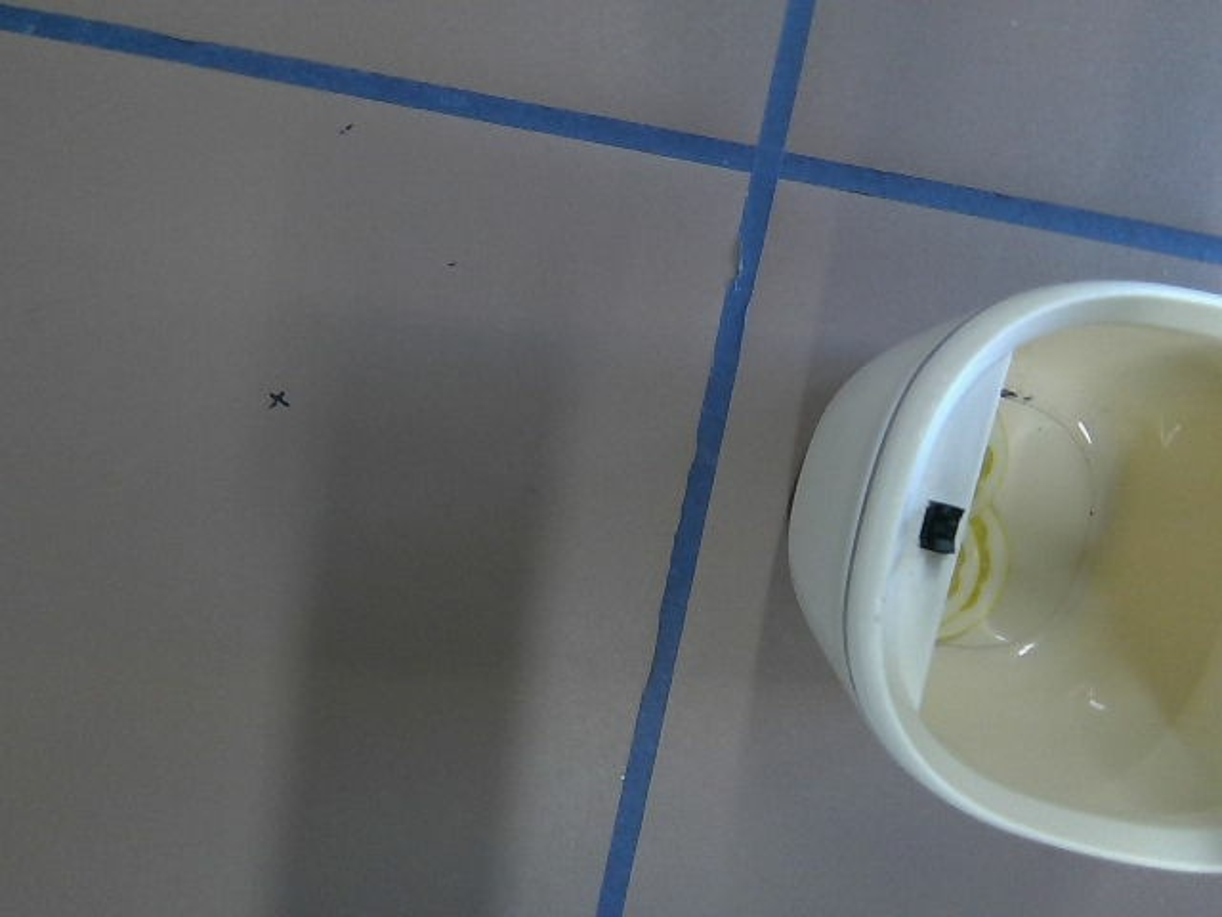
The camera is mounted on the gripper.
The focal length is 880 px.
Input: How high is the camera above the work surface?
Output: ~0.340 m
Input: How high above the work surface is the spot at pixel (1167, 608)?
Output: ~0.039 m
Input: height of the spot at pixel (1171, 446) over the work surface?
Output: ~0.033 m
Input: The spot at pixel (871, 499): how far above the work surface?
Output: ~0.130 m
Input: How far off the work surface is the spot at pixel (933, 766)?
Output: ~0.135 m
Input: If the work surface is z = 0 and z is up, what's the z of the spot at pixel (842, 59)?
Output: ~0.000 m
